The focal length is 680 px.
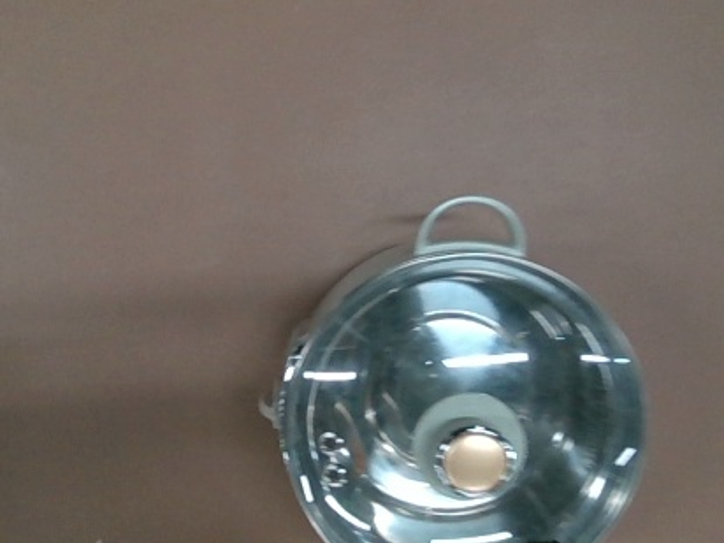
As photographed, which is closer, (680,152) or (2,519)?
(680,152)

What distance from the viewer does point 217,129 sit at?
56.2 centimetres

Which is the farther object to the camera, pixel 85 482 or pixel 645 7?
pixel 85 482

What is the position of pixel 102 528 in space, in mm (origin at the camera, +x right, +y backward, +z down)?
(-230, -591, 227)

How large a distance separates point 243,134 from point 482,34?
20.8 cm

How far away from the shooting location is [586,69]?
553 mm

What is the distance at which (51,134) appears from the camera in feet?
1.853

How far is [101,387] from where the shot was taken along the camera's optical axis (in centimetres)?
58.1

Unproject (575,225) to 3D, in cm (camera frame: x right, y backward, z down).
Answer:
(17.6, -56.2, -3.7)

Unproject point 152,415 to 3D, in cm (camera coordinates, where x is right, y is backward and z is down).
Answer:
(-18.1, -58.2, 12.5)

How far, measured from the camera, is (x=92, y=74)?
0.561 metres

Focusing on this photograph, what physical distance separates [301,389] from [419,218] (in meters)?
0.184

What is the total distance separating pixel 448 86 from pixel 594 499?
33.5 cm

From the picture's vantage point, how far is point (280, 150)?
562mm

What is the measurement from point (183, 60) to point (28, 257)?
0.209m

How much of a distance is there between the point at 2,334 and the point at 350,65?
0.371 meters

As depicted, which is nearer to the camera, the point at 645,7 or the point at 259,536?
the point at 645,7

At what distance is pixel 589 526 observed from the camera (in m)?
0.465

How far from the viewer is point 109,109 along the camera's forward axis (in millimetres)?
562

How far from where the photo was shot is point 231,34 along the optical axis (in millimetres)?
556

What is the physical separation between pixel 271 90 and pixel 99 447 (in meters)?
0.338
